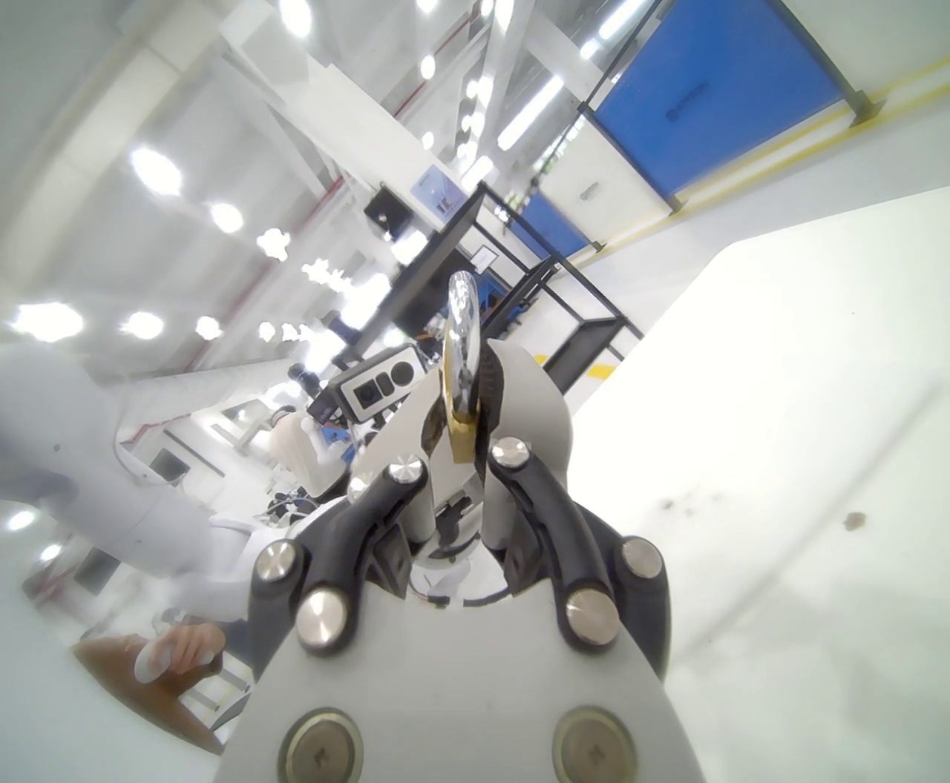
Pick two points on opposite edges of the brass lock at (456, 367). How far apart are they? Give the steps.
Actual size ≈ 1.2 cm
Edge pixels: (439, 367), (478, 367)
Size in the image = 478 − 439 = 39 px
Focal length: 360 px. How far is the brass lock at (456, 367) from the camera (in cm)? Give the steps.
Distance from the camera = focal length × actual size / size in the image = 360 × 1.2 / 39 = 11.1 cm
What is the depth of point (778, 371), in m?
0.338
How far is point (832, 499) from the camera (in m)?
0.229
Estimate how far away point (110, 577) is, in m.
3.704
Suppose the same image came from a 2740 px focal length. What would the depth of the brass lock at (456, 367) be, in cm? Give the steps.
Distance from the camera = focal length × actual size / size in the image = 2740 × 1.2 / 39 = 84.3 cm
